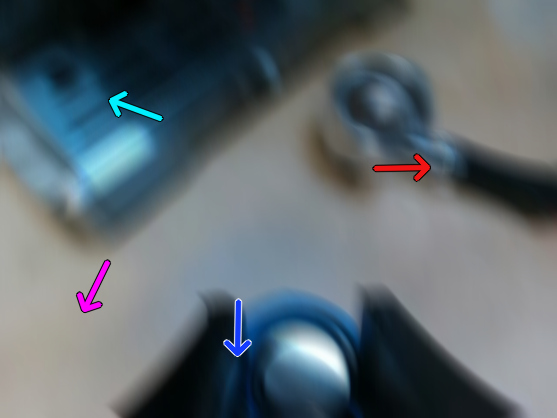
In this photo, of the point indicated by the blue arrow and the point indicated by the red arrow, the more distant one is the point indicated by the red arrow.
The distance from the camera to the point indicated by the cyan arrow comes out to 12.0 inches.
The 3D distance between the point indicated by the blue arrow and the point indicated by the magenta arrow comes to 9.3 inches.
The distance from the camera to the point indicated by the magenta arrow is 12.3 inches.
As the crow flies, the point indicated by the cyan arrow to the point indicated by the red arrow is 7.6 inches.
